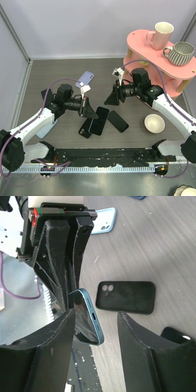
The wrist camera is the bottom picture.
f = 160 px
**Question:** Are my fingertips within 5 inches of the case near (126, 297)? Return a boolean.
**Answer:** False

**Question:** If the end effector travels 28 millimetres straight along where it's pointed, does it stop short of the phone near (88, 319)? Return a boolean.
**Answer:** False

